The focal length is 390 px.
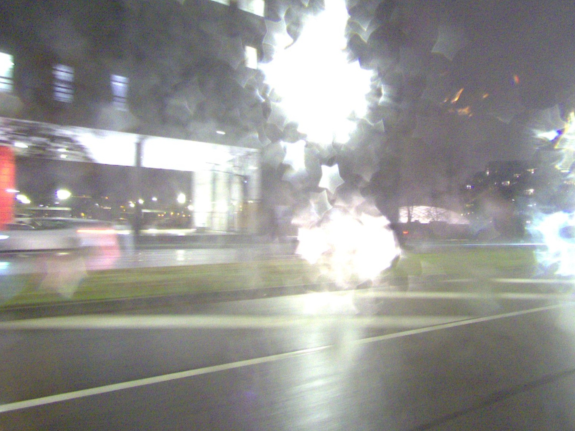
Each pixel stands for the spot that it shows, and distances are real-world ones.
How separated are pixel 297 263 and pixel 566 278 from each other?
7196 millimetres

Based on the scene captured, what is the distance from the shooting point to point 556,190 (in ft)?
147

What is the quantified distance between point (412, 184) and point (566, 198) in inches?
1052

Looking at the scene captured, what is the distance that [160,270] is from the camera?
30.2 feet

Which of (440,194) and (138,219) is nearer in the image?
(138,219)

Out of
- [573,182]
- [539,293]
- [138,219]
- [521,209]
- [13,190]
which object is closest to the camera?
[539,293]

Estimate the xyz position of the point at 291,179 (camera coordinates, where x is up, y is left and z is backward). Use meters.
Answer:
(3.00, -0.37, -33.74)

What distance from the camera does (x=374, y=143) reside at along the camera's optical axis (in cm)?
3351

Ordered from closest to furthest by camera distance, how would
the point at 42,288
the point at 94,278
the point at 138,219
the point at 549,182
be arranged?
the point at 42,288, the point at 94,278, the point at 138,219, the point at 549,182

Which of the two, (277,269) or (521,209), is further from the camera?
(521,209)

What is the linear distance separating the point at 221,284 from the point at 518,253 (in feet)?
44.6

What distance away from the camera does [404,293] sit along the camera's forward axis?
25.5 ft

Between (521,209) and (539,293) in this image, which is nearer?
(539,293)

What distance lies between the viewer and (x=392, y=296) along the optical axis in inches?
297

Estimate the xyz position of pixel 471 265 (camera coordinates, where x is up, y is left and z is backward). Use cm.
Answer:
(-136, -517, -1095)

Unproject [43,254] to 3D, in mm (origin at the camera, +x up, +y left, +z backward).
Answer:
(-1480, 9508, -15217)

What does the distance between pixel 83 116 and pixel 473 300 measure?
62.4 feet

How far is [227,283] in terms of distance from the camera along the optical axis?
24.2 ft

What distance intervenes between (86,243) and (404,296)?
13.6 metres

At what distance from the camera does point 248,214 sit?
8.64 m

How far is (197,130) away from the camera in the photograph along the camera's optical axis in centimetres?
2945

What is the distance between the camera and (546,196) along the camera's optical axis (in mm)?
45329

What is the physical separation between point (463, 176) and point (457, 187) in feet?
3.46
